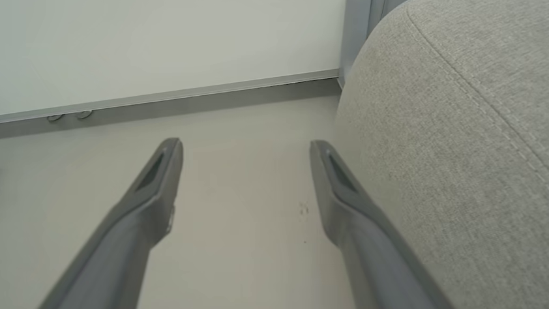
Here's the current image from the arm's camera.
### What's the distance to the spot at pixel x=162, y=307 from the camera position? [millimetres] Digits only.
450

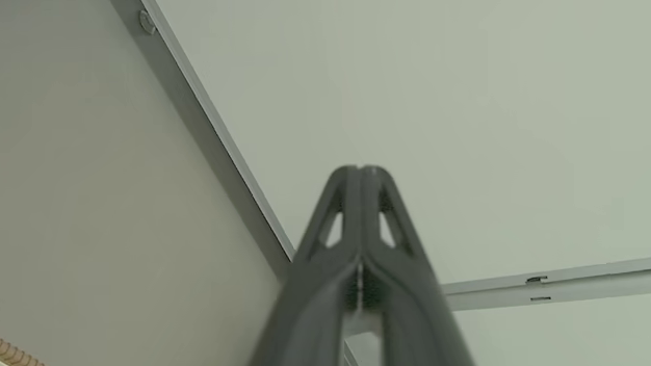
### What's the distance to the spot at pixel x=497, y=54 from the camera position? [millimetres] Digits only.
703

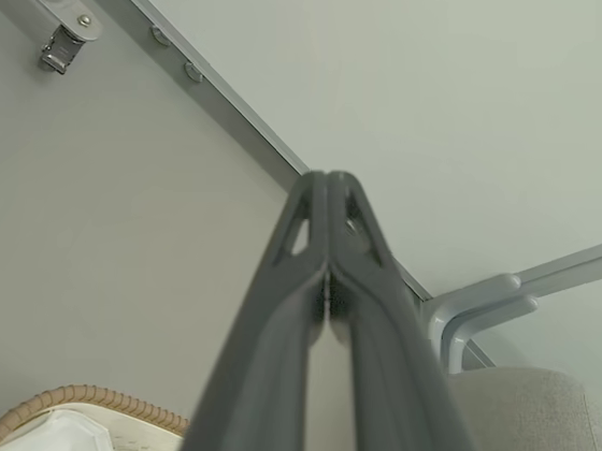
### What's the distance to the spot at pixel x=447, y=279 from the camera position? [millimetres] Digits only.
994

